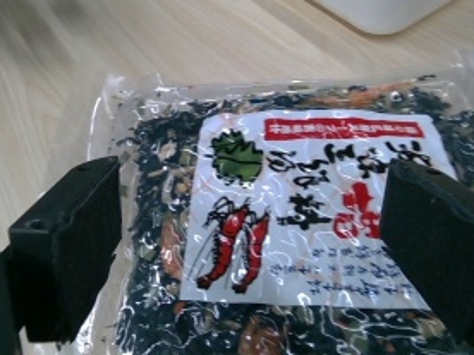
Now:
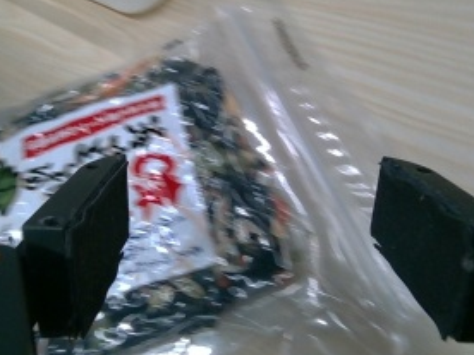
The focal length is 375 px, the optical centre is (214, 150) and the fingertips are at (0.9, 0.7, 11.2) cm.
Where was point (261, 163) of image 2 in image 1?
out of view
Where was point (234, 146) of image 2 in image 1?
out of view
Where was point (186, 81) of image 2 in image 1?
[446, 118]
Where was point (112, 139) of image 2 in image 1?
[371, 150]
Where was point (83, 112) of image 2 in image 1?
[331, 113]
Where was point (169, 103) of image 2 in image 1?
[429, 134]
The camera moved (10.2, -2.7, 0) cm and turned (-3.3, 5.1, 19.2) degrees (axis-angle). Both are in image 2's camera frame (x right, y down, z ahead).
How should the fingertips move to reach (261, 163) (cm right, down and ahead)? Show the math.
Match in image 1: out of view, so can't triangulate
Depth by eye ≈ 16.6 cm
Right of the camera = (x - centre x) * depth / focal length = (261 - 214) * 16.6 / 375 = 2.1 cm
Down from the camera = (y - centre y) * depth / focal length = (163 - 150) * 16.6 / 375 = 0.6 cm
Offset = (right, down, depth) - fingertips = (2.1, 0.6, 16.6) - (0.9, 0.7, 11.2) = (1.2, -0.1, 5.4) cm
Would closing now pinch that exact spot? no
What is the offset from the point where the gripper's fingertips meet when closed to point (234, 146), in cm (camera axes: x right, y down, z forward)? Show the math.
Match in image 1: out of view, so can't triangulate
Depth by eye ≈ 17.1 cm
Right of the camera = (x - centre x) * depth / focal length = (234 - 214) * 17.1 / 375 = 0.9 cm
Down from the camera = (y - centre y) * depth / focal length = (146 - 150) * 17.1 / 375 = -0.2 cm
Offset = (right, down, depth) - fingertips = (0.9, -0.2, 17.1) - (0.9, 0.7, 11.2) = (0.0, -0.9, 5.9) cm
Would closing now pinch that exact spot? no
